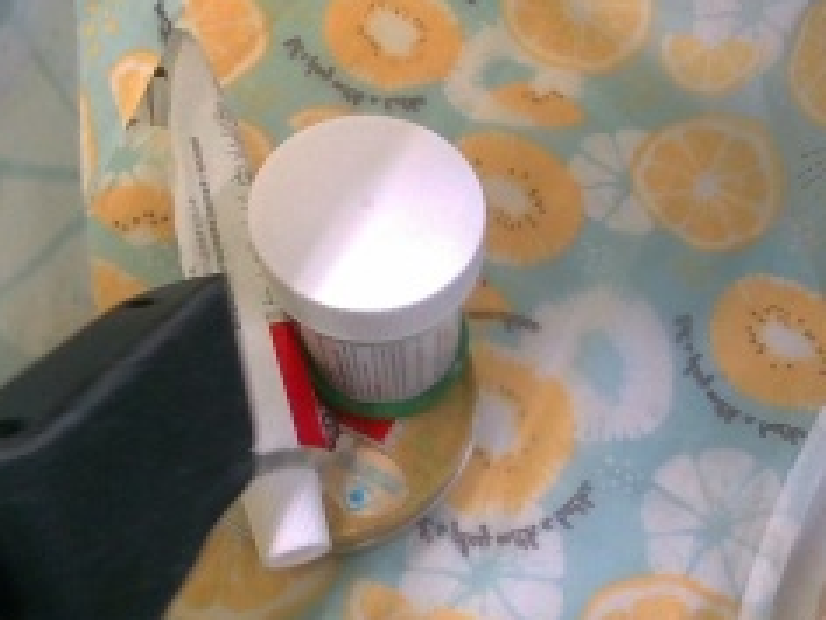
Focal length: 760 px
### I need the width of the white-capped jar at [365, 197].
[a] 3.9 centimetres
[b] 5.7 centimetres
[a]

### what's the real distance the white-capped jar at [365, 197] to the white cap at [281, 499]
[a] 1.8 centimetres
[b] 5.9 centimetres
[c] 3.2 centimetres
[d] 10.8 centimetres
[b]

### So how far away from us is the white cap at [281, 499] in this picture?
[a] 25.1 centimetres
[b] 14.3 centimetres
[b]

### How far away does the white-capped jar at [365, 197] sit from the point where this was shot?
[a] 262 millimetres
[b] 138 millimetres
[b]

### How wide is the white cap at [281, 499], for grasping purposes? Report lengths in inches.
0.5 inches.

